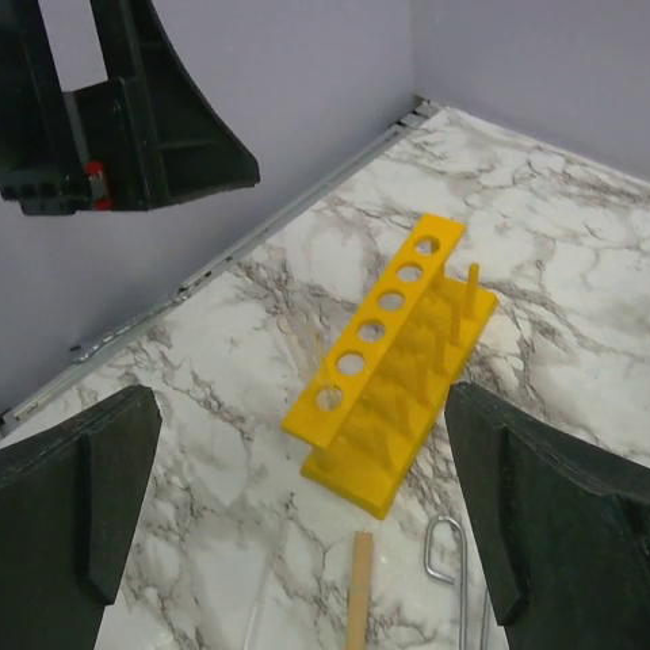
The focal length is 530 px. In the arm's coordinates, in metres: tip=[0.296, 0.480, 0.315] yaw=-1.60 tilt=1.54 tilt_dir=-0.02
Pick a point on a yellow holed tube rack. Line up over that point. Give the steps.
Yellow holed tube rack: pixel (390, 400)
Spot straight below the gripper: (381, 605)
Gap right in the picture ≈ 0.020 m
Gap up in the picture ≈ 0.155 m
Picture right, in the arm's axes = (cos(yaw), sin(yaw)) = (cos(-1.60), sin(-1.60)) = (-0.029, -1.000)
Picture up, in the arm's axes = (-sin(yaw), cos(yaw)) = (1.000, -0.029)
Move = gap right × picture right + gap up × picture up = 0.020 × (-0.029, -1.000) + 0.155 × (1.000, -0.029) = (0.154, -0.024) m
Target = tip + move = (0.296, 0.480) + (0.154, -0.024) = (0.450, 0.456) m
Distance to move = √(0.154² + (-0.024)²) = 0.156 m
Lined up before the move (within 0.02 m)? 0.156 ≥ 0.02, so no
